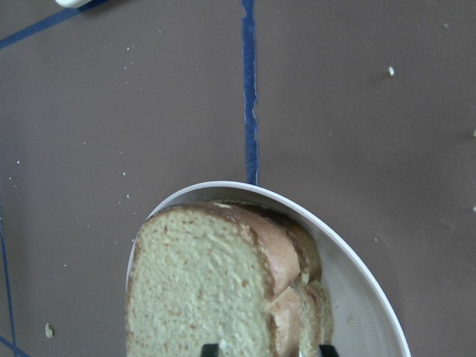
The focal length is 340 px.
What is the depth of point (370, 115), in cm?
17.6
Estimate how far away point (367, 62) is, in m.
0.174
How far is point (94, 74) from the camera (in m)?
0.303
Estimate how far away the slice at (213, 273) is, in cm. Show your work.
True span ≈ 6.9 cm
Opposite edges: (213, 204), (213, 342)
Apparent span = 342 − 204 = 138 px
Distance = focal length × true span ÷ apparent span = 340 × 6.9 ÷ 138 = 17.0 cm
